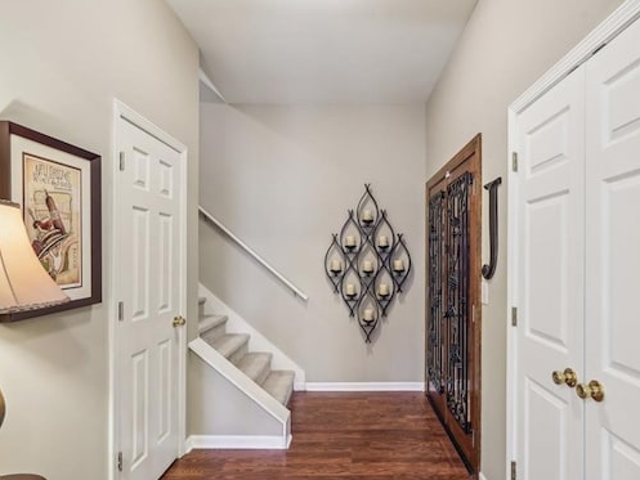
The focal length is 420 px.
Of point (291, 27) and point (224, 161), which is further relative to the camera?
point (224, 161)

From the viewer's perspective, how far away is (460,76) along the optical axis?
2780mm

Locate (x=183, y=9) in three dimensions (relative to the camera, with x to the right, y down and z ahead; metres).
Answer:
(-0.80, -1.36, 2.57)

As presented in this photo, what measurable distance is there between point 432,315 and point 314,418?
1354 mm

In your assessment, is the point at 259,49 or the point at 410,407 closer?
the point at 259,49

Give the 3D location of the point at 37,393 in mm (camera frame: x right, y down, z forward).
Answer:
(-987, 541, 1521)

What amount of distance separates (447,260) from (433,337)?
0.88 meters

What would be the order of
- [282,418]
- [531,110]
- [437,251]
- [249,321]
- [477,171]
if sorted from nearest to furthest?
1. [531,110]
2. [477,171]
3. [282,418]
4. [437,251]
5. [249,321]

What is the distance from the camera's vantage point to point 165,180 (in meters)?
2.61

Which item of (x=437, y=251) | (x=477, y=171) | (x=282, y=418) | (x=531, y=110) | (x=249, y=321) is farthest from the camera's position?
(x=249, y=321)

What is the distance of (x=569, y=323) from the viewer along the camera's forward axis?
4.49 ft

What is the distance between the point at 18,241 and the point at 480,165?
2114 mm

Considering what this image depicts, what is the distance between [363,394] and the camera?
3929 millimetres

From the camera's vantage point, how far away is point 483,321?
224 centimetres

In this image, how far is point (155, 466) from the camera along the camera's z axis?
2411mm

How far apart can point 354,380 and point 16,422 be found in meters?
3.04

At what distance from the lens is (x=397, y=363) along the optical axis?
13.2 ft

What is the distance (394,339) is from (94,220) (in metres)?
2.96

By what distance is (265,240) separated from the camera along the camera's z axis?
13.7 ft

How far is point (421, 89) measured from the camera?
3.68m

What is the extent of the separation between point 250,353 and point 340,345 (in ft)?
2.87

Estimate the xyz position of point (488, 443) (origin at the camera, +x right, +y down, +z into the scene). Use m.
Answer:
(0.91, 1.09, 2.13)

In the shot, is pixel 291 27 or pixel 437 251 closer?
pixel 291 27
